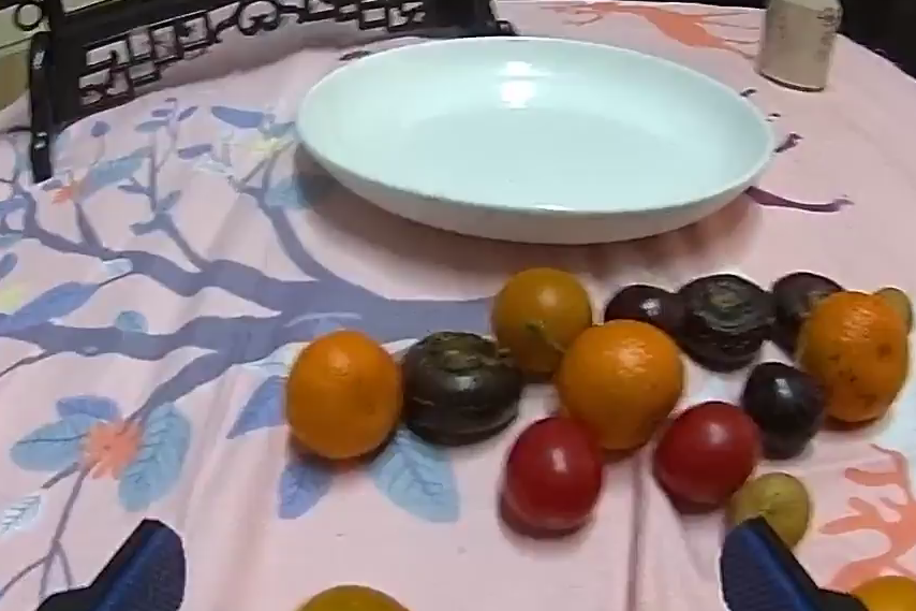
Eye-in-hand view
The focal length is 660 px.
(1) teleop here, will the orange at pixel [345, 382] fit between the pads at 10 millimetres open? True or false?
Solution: false
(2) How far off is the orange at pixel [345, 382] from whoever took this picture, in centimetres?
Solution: 18.9 centimetres
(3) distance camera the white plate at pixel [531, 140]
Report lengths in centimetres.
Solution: 36.8 centimetres
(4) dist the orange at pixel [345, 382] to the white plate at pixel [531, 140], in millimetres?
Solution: 232 millimetres
